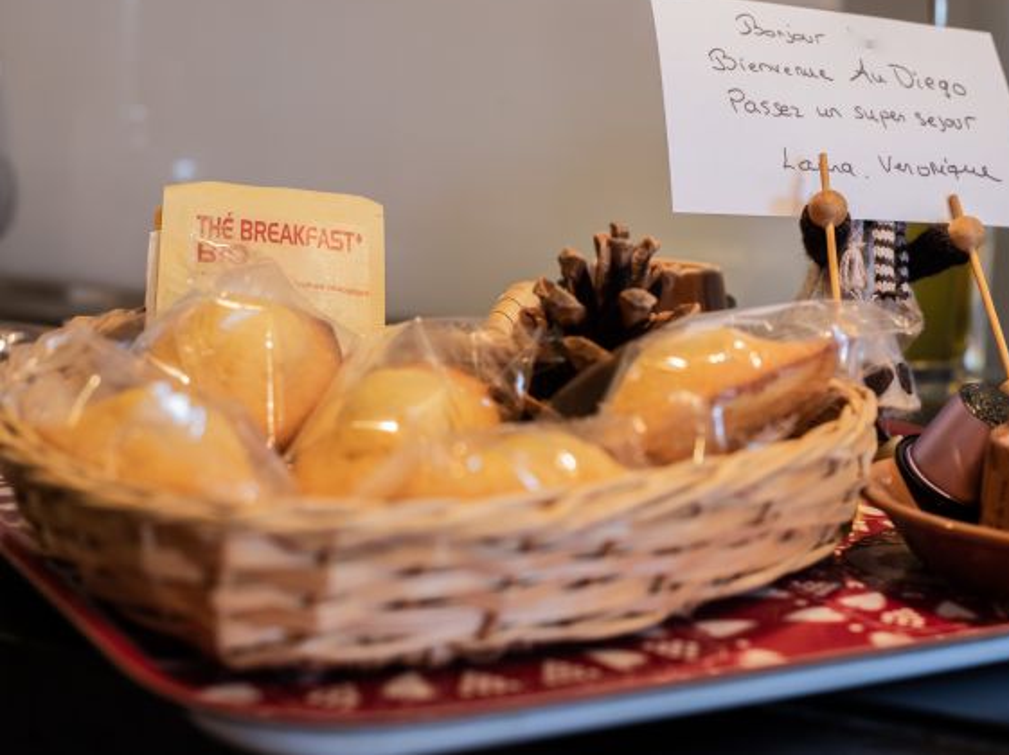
- Please tell me the depth of the wooden skewer stick near <970, 245> as seen from the camera. Measure in mm.
- 537 mm.
- Now find how far the tea bag packet near <279, 236> is from the wooden skewer stick near <970, 245>. Measure in mm.
- 213 mm.
- Which object, the handwritten note card near <840, 110> or the pine cone near <599, 306>, has more distance to the camera?
- The handwritten note card.
- Compare the depth of the tea bag packet near <279, 236> and the plastic wrapper near <749, 373>. Which is farther?
- The tea bag packet.
